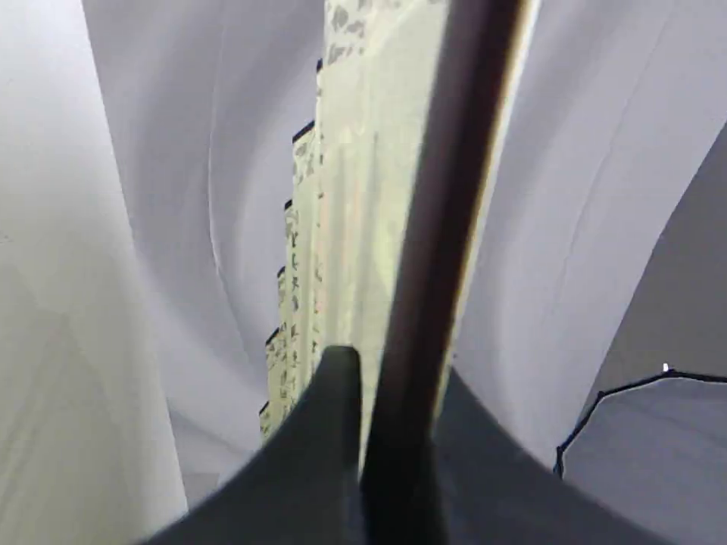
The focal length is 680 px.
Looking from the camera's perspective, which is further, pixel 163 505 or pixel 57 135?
pixel 163 505

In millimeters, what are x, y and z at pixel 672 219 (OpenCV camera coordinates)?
(741, -127, 1637)

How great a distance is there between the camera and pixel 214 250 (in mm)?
1409

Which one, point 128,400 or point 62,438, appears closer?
point 62,438

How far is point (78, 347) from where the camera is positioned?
0.33 meters

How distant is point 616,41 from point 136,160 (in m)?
0.89

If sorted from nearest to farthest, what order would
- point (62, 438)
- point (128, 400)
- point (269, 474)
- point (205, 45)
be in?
1. point (269, 474)
2. point (62, 438)
3. point (128, 400)
4. point (205, 45)

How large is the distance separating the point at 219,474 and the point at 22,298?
1717mm

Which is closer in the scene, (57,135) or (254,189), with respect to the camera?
(57,135)

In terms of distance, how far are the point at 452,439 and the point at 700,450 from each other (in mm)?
2233

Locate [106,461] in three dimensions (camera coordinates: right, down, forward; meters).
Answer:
(-0.139, 0.102, 0.381)

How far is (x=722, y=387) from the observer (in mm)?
2124

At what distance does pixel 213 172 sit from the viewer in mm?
1292

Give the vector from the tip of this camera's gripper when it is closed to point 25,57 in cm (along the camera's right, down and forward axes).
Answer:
(-13.3, -10.5, 13.8)

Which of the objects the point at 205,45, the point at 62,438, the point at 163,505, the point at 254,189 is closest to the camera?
the point at 62,438

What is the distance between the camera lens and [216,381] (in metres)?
1.66

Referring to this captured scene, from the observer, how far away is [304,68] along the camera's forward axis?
3.869ft

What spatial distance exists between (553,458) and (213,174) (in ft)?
4.68

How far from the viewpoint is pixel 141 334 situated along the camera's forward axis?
436 millimetres

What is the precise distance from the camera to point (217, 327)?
1547mm

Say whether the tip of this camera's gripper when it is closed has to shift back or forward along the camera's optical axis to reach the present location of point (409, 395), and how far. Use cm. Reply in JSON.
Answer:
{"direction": "back", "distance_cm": 3.7}

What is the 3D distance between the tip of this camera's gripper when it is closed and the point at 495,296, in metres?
1.46

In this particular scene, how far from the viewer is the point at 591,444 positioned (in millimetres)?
2075

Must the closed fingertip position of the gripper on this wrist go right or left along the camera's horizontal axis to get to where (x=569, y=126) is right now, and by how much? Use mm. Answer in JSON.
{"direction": "right", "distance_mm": 384}

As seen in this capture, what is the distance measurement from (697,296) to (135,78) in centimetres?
151.5

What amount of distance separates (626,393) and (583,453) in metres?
0.24

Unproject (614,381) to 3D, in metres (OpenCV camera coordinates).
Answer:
(0.745, 0.323, 2.050)
